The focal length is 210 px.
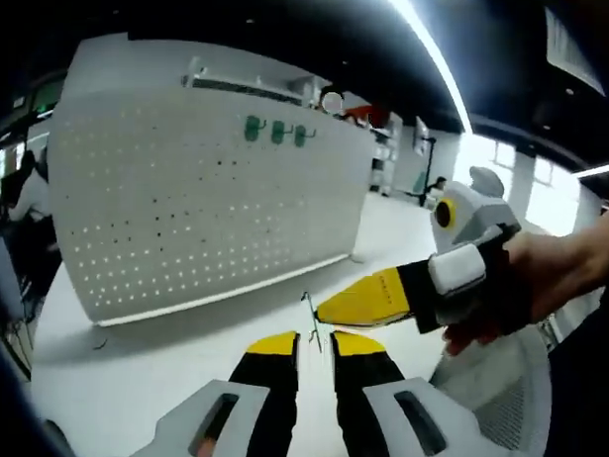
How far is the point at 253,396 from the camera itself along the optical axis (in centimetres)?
5.2

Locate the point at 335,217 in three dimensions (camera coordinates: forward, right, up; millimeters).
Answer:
(527, 77, 29)

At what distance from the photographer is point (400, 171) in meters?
4.465

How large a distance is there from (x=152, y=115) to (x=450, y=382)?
1.961ft

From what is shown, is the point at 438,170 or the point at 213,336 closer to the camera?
the point at 213,336

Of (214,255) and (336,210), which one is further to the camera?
(336,210)

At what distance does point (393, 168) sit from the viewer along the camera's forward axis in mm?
4231

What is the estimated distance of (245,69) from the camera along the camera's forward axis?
2.244m

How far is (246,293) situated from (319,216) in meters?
0.238

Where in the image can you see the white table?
(141, 387)

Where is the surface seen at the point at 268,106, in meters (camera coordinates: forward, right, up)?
(0.311, -0.062, 0.207)

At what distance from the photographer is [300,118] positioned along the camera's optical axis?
1.181 ft

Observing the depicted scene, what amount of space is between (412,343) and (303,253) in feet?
1.030

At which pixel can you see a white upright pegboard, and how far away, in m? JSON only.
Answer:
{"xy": [209, 209], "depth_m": 0.313}

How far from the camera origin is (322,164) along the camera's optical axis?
43.8 cm

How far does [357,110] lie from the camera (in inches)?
134.89

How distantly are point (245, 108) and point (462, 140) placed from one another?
18.181 feet

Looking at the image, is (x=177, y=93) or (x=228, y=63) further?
(x=228, y=63)

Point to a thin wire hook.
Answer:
(313, 320)

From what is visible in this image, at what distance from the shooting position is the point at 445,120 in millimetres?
3753
